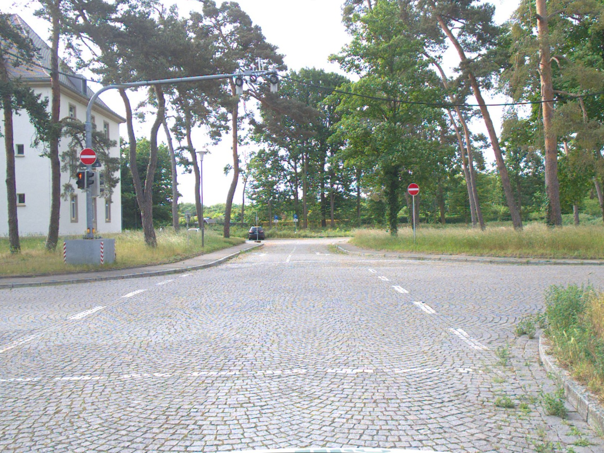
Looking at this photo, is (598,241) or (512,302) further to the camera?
(598,241)

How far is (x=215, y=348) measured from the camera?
24.8ft

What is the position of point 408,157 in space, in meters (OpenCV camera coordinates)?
(6.61, -4.08, 37.75)

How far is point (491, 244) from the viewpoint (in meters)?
26.7

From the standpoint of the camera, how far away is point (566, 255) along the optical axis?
78.3 ft

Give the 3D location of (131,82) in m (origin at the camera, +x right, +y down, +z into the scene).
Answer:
(-6.60, -5.28, 23.62)

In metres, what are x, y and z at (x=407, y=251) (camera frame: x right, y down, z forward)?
(5.33, 1.23, 30.58)

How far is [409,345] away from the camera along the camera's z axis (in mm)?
7560

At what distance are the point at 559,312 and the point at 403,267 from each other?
556 inches

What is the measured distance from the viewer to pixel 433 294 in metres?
12.8

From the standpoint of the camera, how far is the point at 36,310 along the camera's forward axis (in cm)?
1181

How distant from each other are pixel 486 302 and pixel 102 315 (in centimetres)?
694

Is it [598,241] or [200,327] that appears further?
[598,241]

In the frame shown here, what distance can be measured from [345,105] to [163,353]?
28.6 m

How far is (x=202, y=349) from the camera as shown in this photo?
749 cm

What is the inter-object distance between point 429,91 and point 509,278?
21956 mm

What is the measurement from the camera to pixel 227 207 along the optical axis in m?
52.3

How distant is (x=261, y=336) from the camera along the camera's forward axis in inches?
328

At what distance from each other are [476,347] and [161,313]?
229 inches

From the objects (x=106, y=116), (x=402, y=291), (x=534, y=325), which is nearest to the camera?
(x=534, y=325)

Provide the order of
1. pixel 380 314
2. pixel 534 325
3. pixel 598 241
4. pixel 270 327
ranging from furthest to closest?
pixel 598 241, pixel 380 314, pixel 270 327, pixel 534 325

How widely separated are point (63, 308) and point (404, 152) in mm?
23676

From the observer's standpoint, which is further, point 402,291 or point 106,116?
point 106,116
